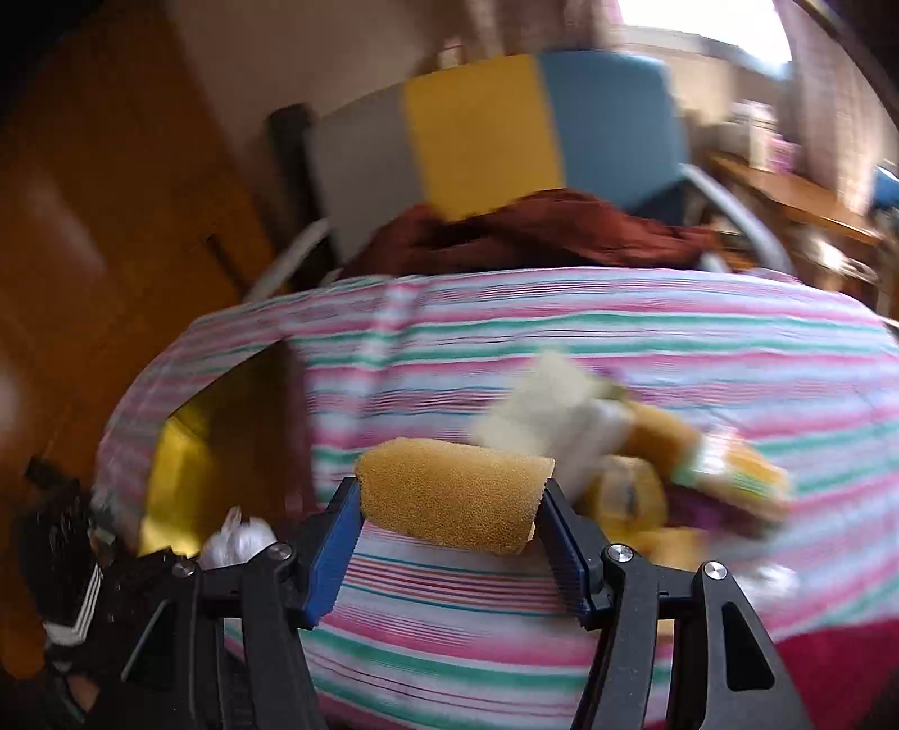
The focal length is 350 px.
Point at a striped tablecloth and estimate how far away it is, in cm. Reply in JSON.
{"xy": [618, 337], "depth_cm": 34.9}
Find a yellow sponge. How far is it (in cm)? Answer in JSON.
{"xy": [450, 494], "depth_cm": 12.1}
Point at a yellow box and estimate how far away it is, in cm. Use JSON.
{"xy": [180, 478], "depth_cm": 40.0}
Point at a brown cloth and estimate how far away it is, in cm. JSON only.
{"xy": [534, 236], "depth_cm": 51.1}
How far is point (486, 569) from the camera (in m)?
0.24
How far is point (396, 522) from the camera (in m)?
0.12
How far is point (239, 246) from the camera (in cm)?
116.6
